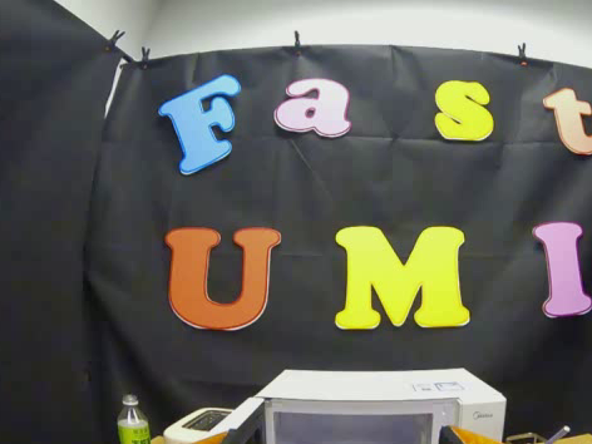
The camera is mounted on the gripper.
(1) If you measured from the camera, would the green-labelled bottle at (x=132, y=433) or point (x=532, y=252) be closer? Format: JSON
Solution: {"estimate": "green-labelled bottle at (x=132, y=433)"}
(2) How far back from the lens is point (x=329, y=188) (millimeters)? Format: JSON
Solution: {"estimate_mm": 1070}
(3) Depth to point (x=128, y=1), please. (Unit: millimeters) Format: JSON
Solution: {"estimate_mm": 1753}
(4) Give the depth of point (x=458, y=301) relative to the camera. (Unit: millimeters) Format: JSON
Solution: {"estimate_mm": 929}
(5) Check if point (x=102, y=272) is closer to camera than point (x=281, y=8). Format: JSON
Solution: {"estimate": true}
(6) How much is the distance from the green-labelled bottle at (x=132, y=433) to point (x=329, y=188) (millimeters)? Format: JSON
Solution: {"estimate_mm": 814}
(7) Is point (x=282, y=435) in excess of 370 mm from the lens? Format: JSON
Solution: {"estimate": true}
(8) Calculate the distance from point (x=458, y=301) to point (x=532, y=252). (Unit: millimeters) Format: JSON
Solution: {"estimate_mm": 260}
